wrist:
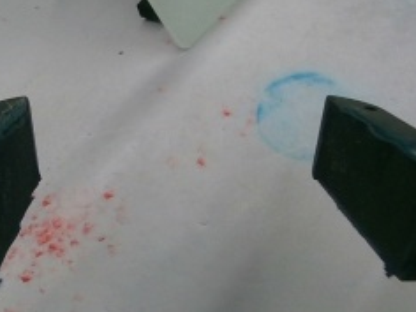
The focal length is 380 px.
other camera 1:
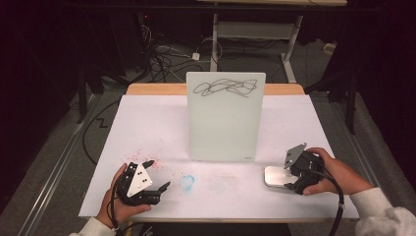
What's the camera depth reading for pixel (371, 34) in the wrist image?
19.9 centimeters.
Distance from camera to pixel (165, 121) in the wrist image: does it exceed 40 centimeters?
No.
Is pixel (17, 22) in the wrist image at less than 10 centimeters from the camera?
No.
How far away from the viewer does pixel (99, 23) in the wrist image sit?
24.6 centimeters.
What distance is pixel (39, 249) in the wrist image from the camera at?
16.5 centimeters.
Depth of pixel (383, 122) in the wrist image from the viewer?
9.5 centimeters.
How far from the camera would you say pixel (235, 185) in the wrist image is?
16.7 centimeters.
